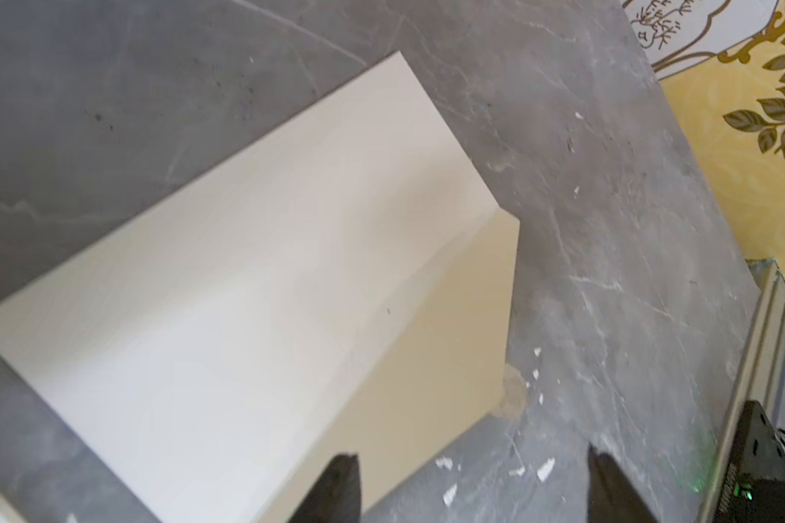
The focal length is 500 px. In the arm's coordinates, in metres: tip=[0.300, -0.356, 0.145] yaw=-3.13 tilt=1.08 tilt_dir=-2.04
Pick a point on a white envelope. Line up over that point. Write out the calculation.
White envelope: pixel (278, 326)
Spot straight below the gripper: (232, 462)
Error right in the image ≈ 0.010 m
Error up in the image ≈ 0.049 m
Image right, in the arm's axes = (cos(yaw), sin(yaw)) = (cos(-3.13), sin(-3.13)) = (-1.000, -0.012)
Image up, in the arm's axes = (-sin(yaw), cos(yaw)) = (0.012, -1.000)
Move = error right × image right + error up × image up = 0.010 × (-1.000, -0.012) + 0.049 × (0.012, -1.000) = (-0.009, -0.049) m
New position = tip + move = (0.300, -0.356) + (-0.009, -0.049) = (0.291, -0.405) m
Length of the move = √((-0.009)² + (-0.049)²) = 0.050 m
Lined up before the move (within 0.02 m)? 0.050 ≥ 0.02, so no
